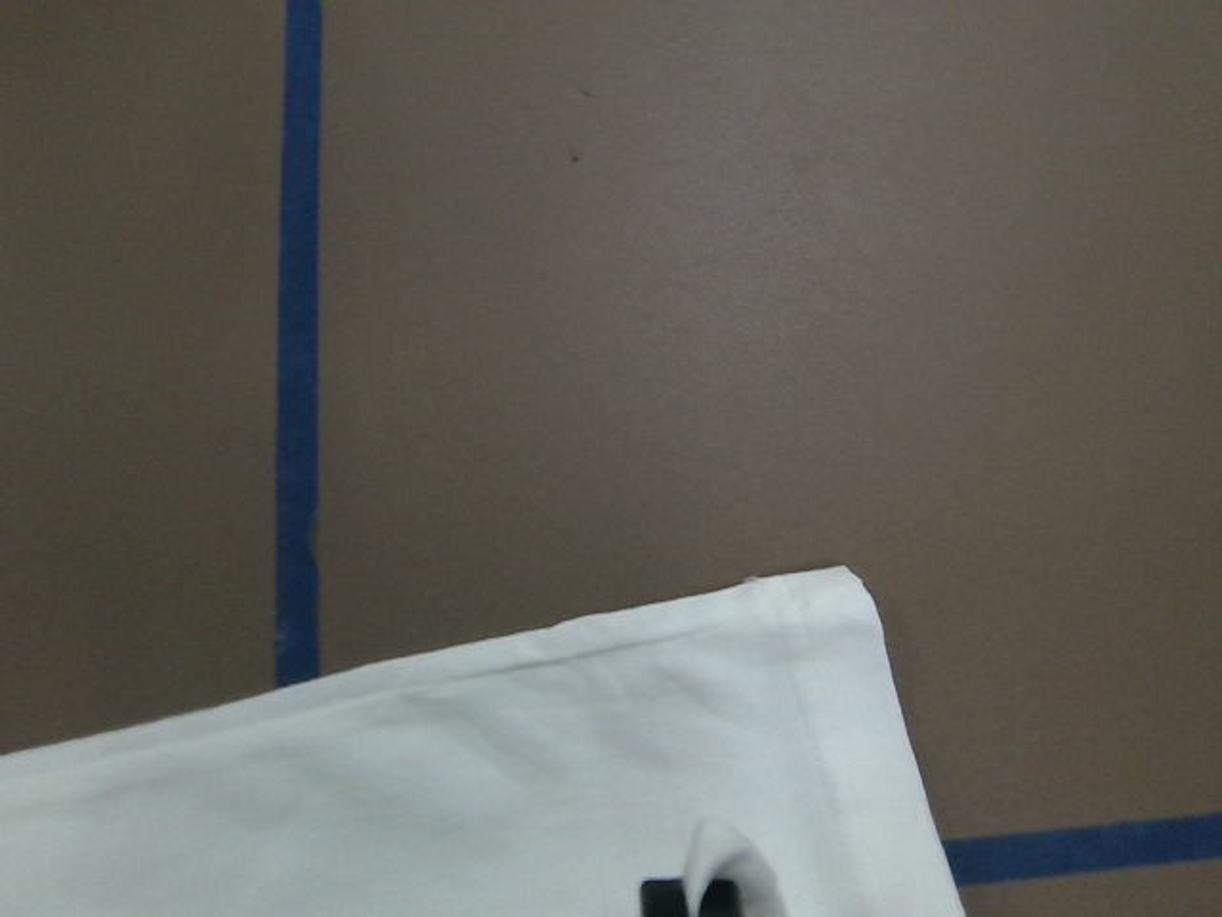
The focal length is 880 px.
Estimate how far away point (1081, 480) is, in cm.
22.7
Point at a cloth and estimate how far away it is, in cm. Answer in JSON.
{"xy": [537, 772], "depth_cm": 19.8}
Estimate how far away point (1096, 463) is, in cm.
22.9
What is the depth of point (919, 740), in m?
0.206
